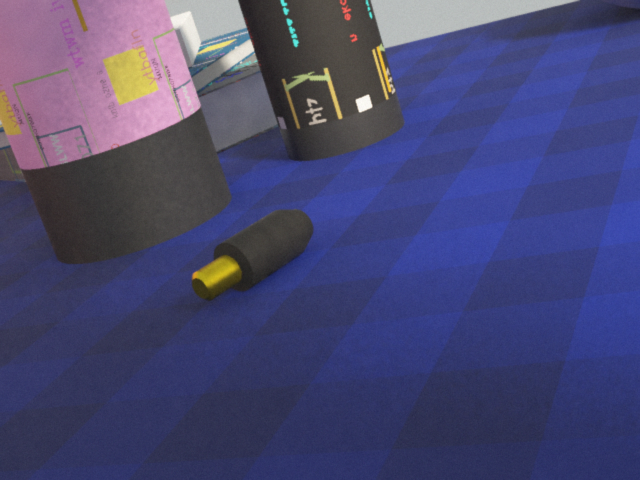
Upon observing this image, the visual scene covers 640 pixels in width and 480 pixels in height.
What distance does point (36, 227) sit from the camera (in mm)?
477

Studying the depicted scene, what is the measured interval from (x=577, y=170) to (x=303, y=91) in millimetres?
146

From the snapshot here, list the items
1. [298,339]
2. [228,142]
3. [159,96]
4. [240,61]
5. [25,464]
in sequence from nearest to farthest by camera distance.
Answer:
1. [25,464]
2. [298,339]
3. [159,96]
4. [228,142]
5. [240,61]

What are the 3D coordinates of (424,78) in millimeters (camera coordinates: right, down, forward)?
(56, -86, 537)

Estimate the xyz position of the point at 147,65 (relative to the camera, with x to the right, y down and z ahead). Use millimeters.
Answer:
(-64, -65, 372)

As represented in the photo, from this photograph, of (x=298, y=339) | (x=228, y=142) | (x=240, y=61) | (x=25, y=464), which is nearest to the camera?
(x=25, y=464)

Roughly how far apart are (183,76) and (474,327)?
20.1 centimetres

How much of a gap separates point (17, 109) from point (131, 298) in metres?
0.094

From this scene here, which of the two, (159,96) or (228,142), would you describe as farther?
(228,142)

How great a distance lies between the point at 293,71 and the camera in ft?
1.381

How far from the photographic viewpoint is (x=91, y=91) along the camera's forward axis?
362mm

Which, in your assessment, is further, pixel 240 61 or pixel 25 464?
pixel 240 61

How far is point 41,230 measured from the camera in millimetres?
468

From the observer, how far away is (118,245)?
14.95 inches

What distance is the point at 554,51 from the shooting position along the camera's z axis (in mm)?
500

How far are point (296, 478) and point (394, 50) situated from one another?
19.88 inches

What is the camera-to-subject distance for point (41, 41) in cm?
35.6

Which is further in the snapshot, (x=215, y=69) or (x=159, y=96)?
(x=215, y=69)

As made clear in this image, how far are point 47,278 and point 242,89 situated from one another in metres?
0.178

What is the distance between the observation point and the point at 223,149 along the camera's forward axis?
0.515m

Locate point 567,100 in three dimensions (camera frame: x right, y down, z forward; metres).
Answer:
(0.099, -0.056, 0.400)

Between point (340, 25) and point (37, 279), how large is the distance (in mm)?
159

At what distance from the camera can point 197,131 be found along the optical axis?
1.288 feet
